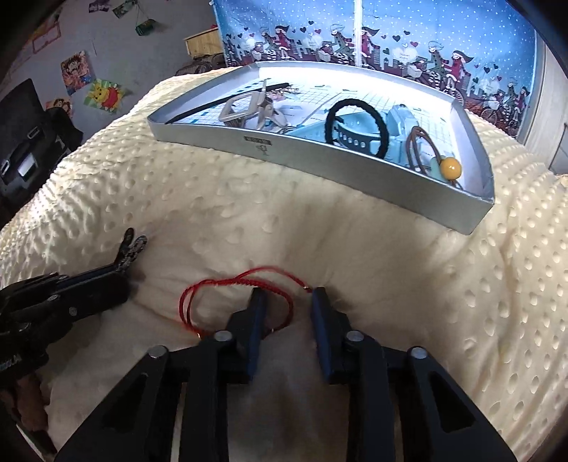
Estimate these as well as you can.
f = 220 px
**Distance of the surface at (233,208) relative to the surface at (323,76)?
(a) 30 centimetres
(b) 60 centimetres**
a

**How far do you reckon the surface at (382,139) is from the surface at (214,301)?
(a) 14 centimetres
(b) 60 centimetres
(c) 123 centimetres
(d) 29 centimetres**
a

**Which one is farther, camera-wise: the surface at (323,76) or the surface at (382,139)?
(a) the surface at (323,76)
(b) the surface at (382,139)**
a

**What distance separates the surface at (191,65) from the camera?
(a) 96 centimetres
(b) 46 centimetres
(c) 203 centimetres
(d) 22 centimetres**
a

**I want to know how far the surface at (214,301) is from the camera.
(a) 35 centimetres
(b) 10 centimetres
(c) 67 centimetres
(d) 19 centimetres**
b

**distance from camera to the surface at (154,109)?
(a) 26 centimetres
(b) 48 centimetres**
a

